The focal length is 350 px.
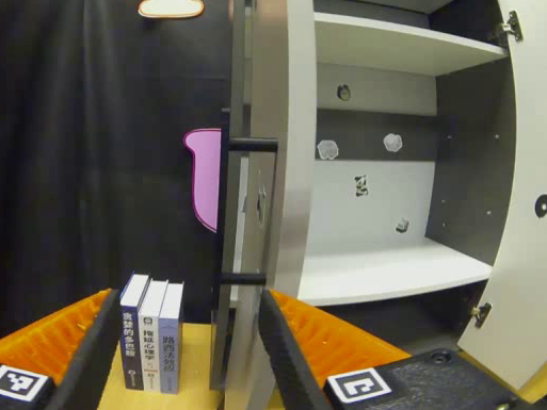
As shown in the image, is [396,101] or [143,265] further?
[143,265]

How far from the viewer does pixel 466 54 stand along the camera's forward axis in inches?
15.56

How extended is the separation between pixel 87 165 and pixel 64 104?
0.180 m

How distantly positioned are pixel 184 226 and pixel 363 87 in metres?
0.540

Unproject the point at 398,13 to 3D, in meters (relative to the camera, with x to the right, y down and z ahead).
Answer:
(0.292, -0.428, 0.580)

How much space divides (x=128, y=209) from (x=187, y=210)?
0.475ft

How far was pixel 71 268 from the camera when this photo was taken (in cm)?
70.9

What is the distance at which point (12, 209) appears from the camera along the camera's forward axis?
0.576 metres

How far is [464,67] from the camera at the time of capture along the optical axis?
1.508 feet

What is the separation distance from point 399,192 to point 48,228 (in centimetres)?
72.3

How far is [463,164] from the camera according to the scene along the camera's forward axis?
50.9 centimetres

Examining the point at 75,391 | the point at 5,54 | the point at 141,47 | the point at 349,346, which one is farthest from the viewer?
the point at 141,47

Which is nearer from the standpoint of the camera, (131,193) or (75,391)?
(75,391)

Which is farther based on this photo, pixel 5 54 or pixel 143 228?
pixel 143 228

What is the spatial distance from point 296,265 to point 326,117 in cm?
43.7

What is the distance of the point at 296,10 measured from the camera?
0.435 feet

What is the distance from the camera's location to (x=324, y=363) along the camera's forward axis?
91 mm

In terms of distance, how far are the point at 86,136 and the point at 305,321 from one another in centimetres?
77.5

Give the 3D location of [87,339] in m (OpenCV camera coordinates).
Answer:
(-0.055, 0.053, 0.091)

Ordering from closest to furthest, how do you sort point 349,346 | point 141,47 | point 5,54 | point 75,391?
point 75,391 → point 349,346 → point 5,54 → point 141,47

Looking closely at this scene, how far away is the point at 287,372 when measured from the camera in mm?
94

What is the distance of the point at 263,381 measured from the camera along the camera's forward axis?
173mm

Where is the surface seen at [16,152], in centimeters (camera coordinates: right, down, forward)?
(-53.9, -10.7, 56.5)
